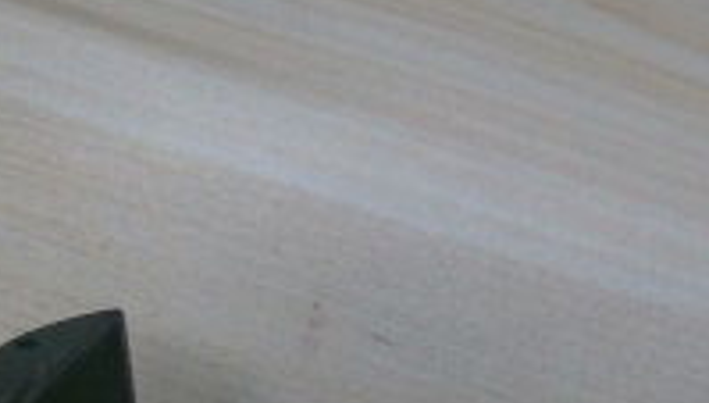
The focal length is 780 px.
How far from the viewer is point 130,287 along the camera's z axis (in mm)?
112

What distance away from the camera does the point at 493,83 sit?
5.02 inches

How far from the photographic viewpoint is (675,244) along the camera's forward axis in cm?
10.8

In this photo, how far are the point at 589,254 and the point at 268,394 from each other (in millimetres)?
49

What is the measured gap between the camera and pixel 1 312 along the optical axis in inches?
4.40

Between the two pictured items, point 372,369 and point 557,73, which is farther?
point 557,73

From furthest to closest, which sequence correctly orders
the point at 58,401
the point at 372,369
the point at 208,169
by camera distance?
the point at 208,169
the point at 372,369
the point at 58,401

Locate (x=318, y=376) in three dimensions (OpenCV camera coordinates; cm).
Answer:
(-0.4, 2.3, 10.2)

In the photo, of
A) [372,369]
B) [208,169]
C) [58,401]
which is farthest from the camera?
[208,169]

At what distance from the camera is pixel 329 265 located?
111 millimetres

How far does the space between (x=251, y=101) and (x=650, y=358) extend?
73 mm

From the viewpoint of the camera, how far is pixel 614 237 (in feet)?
0.36

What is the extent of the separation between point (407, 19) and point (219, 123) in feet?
0.12

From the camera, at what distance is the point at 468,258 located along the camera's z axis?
0.11 metres

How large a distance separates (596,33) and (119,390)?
0.316 feet

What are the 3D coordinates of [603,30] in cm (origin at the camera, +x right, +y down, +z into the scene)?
(4.3, -2.9, 13.2)

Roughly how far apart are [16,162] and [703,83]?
0.11m

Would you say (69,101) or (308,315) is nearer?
(308,315)

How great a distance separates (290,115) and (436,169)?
0.083 feet

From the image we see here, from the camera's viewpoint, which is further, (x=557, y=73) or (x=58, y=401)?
(x=557, y=73)

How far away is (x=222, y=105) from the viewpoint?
129 millimetres

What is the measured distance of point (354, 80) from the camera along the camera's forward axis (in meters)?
0.13

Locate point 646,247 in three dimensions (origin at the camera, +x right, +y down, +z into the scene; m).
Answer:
(0.042, 0.007, 0.108)
